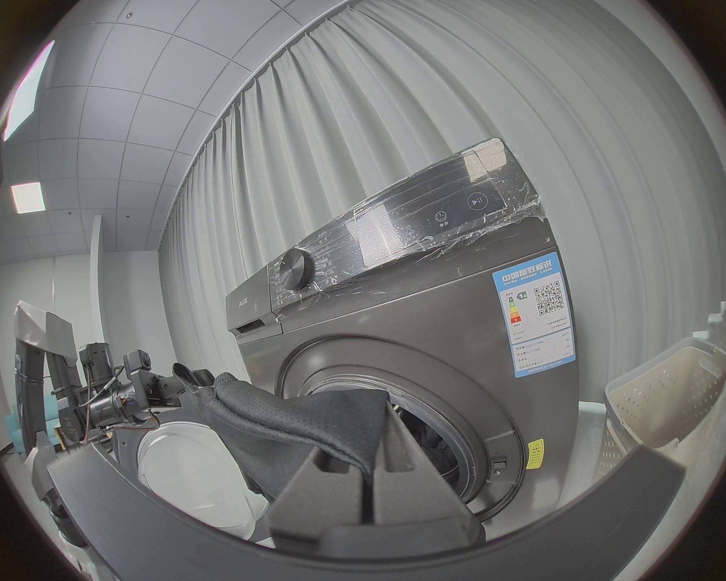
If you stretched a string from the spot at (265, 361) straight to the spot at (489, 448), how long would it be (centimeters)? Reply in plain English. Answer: 40.6 cm or so.
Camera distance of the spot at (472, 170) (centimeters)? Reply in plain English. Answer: Roughly 16.0 cm from the viewpoint.
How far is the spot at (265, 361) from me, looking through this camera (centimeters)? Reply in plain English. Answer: I'd say 36.7 cm.
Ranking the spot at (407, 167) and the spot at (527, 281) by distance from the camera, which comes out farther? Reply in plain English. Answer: It's the spot at (407, 167).
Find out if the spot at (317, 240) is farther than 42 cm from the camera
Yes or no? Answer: no
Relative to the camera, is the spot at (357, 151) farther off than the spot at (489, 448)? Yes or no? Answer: yes
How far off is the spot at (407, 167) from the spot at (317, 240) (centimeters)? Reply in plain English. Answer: I'd say 68.2 cm.
